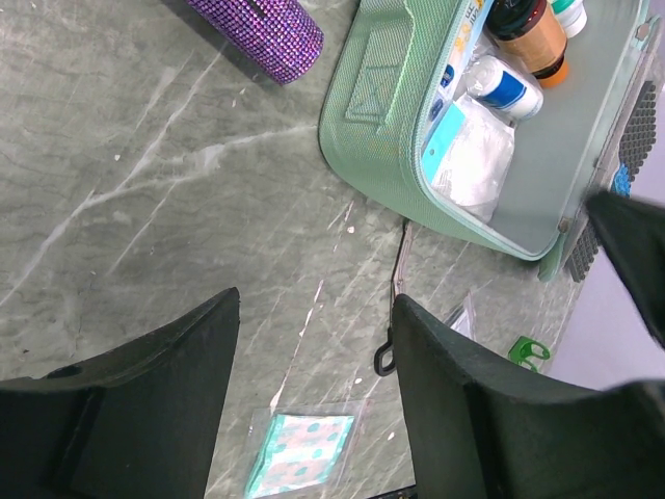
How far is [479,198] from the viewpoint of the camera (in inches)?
13.94

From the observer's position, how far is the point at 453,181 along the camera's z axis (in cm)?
32.9

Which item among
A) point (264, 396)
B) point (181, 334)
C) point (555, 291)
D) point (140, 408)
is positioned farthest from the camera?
point (555, 291)

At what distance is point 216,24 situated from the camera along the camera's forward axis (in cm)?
18.7

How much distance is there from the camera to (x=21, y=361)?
19.0 cm

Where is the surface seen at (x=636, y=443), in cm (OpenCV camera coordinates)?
(2.7, 1.7, 3.6)

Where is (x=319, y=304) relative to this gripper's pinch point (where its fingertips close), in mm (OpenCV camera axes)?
(-3, 21, 155)

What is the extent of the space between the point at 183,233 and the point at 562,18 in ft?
1.17

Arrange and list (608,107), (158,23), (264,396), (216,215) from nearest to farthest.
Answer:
(158,23)
(216,215)
(264,396)
(608,107)

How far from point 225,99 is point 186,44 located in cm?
3.2

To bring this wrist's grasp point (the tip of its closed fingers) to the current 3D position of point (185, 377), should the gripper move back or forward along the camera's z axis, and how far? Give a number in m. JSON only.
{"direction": "back", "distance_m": 0.054}

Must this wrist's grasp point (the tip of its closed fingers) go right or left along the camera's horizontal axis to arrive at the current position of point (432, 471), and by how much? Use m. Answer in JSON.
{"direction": "right", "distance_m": 0.029}

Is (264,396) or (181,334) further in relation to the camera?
(264,396)

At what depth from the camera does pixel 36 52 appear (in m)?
0.16

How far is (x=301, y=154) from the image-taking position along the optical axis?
259 mm

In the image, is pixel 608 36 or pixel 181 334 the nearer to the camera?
pixel 181 334

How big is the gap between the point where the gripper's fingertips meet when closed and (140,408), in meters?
0.08

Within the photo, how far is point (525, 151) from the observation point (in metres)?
0.38

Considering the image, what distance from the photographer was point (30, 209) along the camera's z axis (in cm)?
17.6

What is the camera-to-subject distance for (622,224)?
21.2 cm

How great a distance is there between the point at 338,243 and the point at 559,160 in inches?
8.64

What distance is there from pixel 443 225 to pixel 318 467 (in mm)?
232

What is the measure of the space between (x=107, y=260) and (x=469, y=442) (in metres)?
0.19

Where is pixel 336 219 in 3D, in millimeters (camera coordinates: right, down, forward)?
(4, -23, 293)

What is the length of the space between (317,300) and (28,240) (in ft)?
0.59

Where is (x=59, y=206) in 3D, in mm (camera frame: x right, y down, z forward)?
(-123, -21, 183)

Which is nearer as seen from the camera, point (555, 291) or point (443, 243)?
point (443, 243)
